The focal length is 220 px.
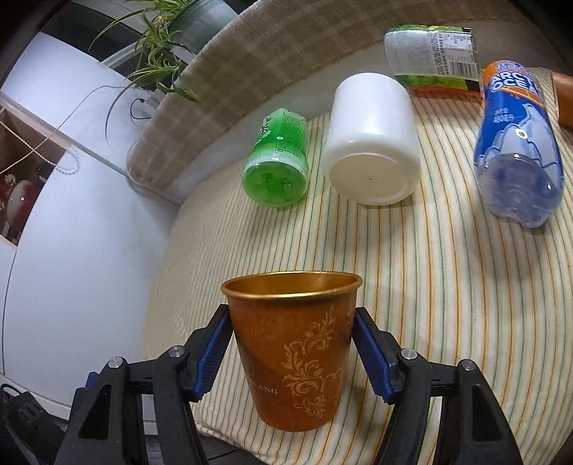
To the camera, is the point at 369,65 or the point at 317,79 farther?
the point at 317,79

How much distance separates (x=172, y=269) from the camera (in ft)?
1.281

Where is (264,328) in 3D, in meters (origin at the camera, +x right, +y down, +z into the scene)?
(-0.009, 0.037, 0.080)

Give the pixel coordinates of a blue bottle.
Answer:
[515, 143]

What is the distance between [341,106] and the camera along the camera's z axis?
14.7 cm

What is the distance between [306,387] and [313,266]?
112 mm

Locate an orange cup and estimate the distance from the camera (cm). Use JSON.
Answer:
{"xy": [294, 345], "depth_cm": 7.9}

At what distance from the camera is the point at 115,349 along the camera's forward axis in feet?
1.180

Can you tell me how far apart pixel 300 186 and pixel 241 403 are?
214 millimetres

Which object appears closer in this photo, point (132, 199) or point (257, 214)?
point (257, 214)

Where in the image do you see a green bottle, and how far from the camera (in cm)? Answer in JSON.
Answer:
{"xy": [276, 160], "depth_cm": 19.1}

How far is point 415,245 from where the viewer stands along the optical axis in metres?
0.135

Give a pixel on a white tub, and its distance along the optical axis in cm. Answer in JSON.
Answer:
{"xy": [372, 140], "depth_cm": 11.7}

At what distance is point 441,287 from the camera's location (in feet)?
0.365

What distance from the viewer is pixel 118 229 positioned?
45.4 centimetres

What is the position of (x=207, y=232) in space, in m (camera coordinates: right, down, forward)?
(-0.130, -0.001, 0.353)

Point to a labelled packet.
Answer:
(432,52)

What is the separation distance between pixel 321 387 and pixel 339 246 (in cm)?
11.4

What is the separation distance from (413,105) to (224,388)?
14.40 inches

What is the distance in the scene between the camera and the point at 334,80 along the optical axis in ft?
0.848

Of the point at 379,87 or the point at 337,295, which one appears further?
the point at 379,87

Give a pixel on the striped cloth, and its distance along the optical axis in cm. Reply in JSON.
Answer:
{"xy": [432, 288], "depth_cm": 11.5}

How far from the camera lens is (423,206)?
14.3 cm
